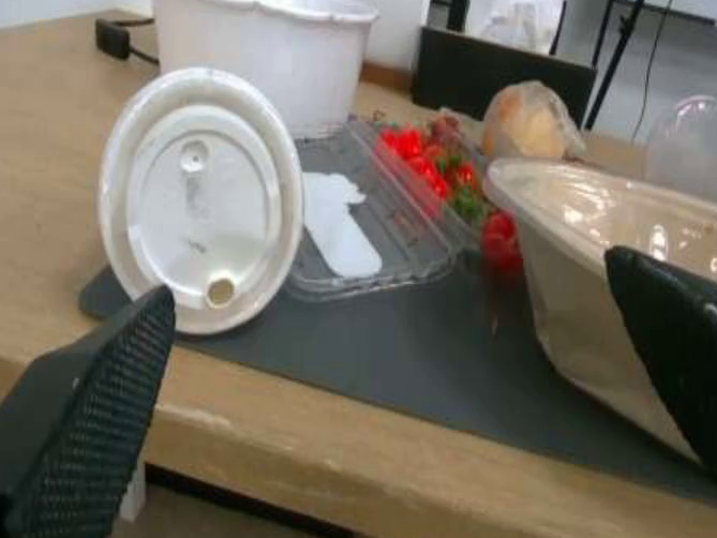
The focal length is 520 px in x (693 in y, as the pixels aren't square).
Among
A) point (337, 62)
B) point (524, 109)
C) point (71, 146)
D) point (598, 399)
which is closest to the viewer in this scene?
point (598, 399)

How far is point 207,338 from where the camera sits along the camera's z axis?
0.235 meters

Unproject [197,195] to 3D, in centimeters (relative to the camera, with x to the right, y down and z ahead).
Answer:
(-6.6, -2.3, 21.3)

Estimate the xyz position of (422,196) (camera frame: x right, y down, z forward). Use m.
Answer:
(0.044, -0.036, 0.354)

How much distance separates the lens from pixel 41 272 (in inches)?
10.25

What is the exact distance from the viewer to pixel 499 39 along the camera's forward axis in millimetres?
694

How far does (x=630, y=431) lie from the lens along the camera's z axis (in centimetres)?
24.8

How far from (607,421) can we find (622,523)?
0.166 feet

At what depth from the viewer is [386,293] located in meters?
0.298

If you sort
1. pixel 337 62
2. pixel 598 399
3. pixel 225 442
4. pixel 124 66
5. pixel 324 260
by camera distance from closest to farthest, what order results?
pixel 225 442, pixel 598 399, pixel 324 260, pixel 337 62, pixel 124 66

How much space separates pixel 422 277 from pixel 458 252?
24 millimetres

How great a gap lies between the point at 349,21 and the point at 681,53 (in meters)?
2.810

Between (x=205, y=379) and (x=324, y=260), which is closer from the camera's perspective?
(x=205, y=379)

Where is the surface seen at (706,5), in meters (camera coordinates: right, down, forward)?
(1.475, -0.837, 2.209)

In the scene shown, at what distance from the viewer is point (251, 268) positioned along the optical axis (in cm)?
22.6

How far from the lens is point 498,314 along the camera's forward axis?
1.004 ft

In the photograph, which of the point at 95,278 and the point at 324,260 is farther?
the point at 324,260

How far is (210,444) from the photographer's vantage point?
7.99 inches

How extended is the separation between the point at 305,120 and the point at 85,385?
388mm

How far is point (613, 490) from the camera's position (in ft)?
0.719

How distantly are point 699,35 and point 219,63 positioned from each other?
2906 millimetres

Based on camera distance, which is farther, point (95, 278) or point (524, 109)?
point (524, 109)

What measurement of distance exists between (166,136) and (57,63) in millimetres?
415
